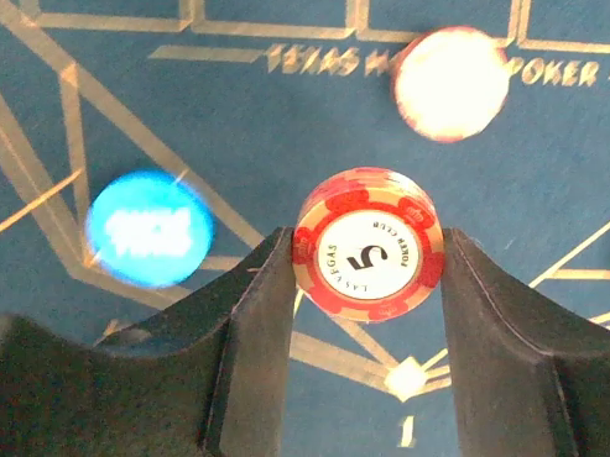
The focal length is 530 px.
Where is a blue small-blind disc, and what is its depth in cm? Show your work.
Location: (150, 225)
Edge pixels: (106, 187), (192, 273)
Size in pixels = √((192 - 106)² + (273 - 187)²) = 122 px
True size ≈ 5.0 cm
Distance from the camera = focal length × true size / size in pixels = 530 × 5.0 / 122 = 21.7 cm
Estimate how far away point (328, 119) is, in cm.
21.8
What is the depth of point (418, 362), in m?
0.257
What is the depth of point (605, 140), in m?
0.225
